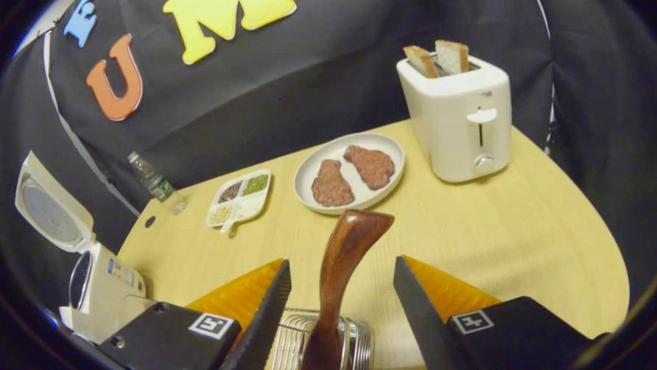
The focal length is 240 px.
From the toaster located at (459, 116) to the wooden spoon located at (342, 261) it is twenty-one centimetres.
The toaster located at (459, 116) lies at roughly twenty-two centimetres from the camera.
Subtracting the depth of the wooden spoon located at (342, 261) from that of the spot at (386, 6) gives twenty-eight centimetres.
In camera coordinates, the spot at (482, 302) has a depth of eight centimetres.
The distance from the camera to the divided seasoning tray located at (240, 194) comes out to fifty centimetres.
